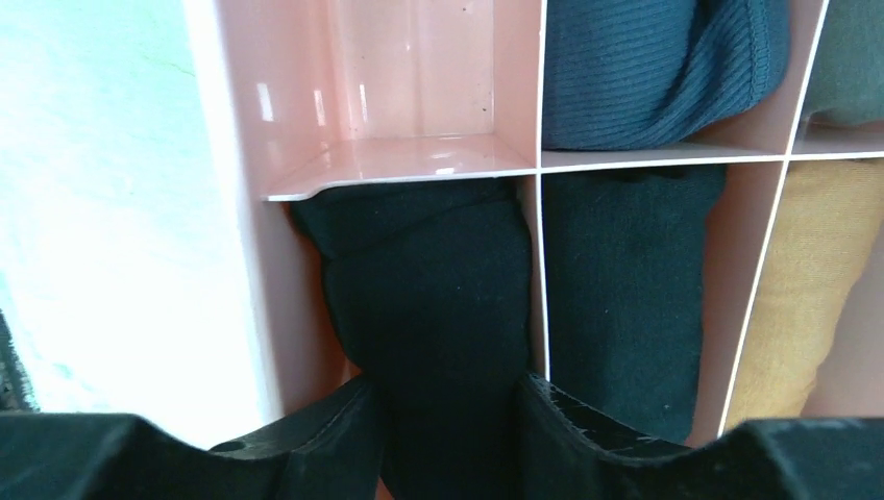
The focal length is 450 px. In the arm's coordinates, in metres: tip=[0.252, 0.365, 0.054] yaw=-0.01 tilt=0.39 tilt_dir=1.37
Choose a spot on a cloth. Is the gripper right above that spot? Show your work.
Cloth: at (830, 214)
Spot straight below the gripper: (442, 367)
Offset right in the image ≈ 0.106 m
Offset up in the image ≈ 0.053 m
Image right, in the arm's axes = (cos(yaw), sin(yaw)) = (cos(-0.01), sin(-0.01)) = (1.000, -0.010)
Image up, in the arm's axes = (-sin(yaw), cos(yaw)) = (0.010, 1.000)
Move = offset right * image right + offset up * image up = 0.106 * (1.000, -0.010) + 0.053 * (0.010, 1.000) = (0.107, 0.052) m
Target = tip + move = (0.252, 0.365) + (0.107, 0.052) = (0.359, 0.417) m
Distance to move = sqrt(0.107^2 + 0.052^2) = 0.119 m
Lined up (within 0.02 m)? 0.119 >= 0.02, so no
